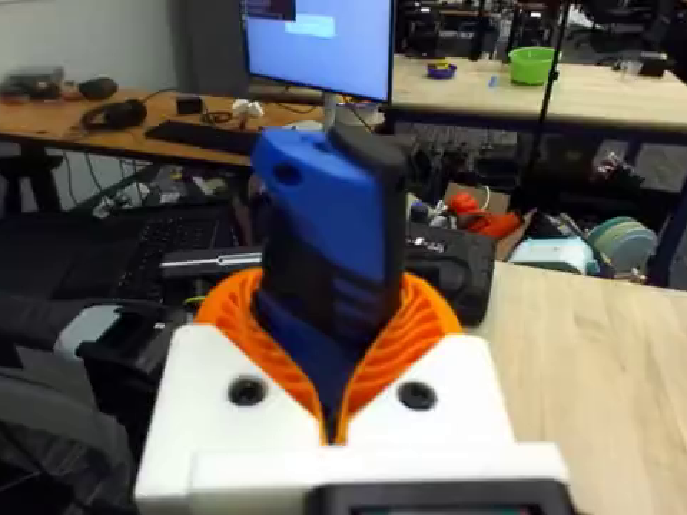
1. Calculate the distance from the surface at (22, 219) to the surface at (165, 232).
1.26 meters
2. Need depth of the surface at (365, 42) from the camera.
1.45 meters
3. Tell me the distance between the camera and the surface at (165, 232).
0.94 meters
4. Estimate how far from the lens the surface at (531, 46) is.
2.92 meters
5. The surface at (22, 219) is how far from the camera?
1.86 meters
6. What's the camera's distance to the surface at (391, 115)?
2.37 meters
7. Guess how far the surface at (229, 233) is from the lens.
0.95 meters
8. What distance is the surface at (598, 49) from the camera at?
6.18 meters
